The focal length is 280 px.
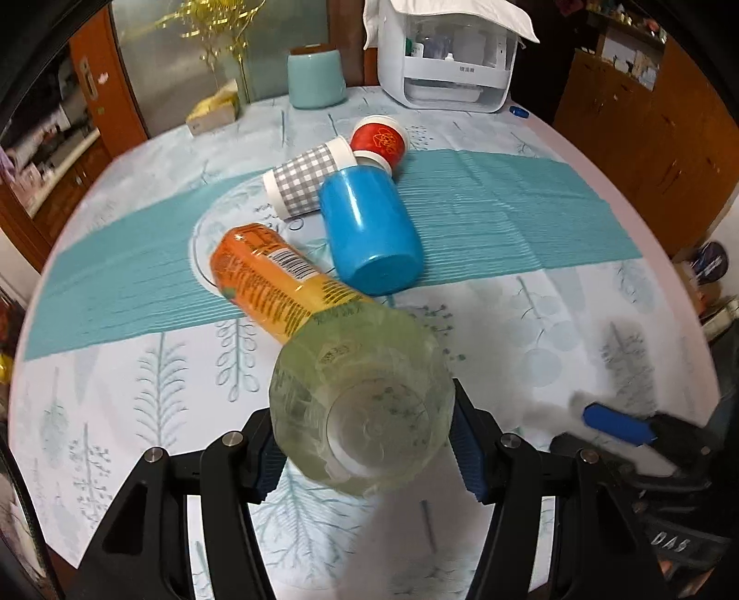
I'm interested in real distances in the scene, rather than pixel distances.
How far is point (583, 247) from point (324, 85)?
0.501m

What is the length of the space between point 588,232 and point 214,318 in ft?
1.443

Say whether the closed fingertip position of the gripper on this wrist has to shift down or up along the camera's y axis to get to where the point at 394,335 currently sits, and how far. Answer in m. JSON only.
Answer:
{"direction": "up", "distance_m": 0.028}

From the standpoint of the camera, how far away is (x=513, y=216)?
11.17 inches

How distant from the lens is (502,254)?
0.834 ft

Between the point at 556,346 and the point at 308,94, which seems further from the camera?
the point at 308,94

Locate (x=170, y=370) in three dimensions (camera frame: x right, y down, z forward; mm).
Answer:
(-166, 48, 194)

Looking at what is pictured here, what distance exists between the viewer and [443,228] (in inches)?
10.59

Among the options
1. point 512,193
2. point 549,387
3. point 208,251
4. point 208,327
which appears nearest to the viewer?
point 549,387

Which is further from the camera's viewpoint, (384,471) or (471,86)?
(471,86)

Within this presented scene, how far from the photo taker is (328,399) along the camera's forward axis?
0.243ft

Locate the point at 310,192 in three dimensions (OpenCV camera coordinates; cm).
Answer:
(-5.2, -10.9, 23.7)

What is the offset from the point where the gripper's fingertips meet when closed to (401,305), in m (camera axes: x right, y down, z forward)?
(0.027, -0.041, 0.094)

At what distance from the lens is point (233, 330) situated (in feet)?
0.700

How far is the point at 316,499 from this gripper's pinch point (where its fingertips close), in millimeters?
94

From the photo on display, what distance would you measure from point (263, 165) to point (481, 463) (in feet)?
1.311

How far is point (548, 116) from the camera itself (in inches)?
55.39

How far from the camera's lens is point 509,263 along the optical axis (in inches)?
9.79

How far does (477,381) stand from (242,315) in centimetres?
19.3

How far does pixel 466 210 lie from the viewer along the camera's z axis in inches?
11.20

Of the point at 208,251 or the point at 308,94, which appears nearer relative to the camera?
the point at 208,251

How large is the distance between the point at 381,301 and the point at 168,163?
0.484 metres

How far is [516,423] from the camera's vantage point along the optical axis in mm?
176

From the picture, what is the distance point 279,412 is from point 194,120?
61.4 cm

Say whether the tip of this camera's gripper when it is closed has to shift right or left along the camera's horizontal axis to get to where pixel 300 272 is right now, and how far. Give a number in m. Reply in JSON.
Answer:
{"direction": "left", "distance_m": 0.041}

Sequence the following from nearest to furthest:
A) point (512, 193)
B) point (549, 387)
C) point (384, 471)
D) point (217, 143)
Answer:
point (384, 471), point (549, 387), point (512, 193), point (217, 143)

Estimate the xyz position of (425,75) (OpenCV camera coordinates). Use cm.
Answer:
(9.9, -41.3, 35.7)
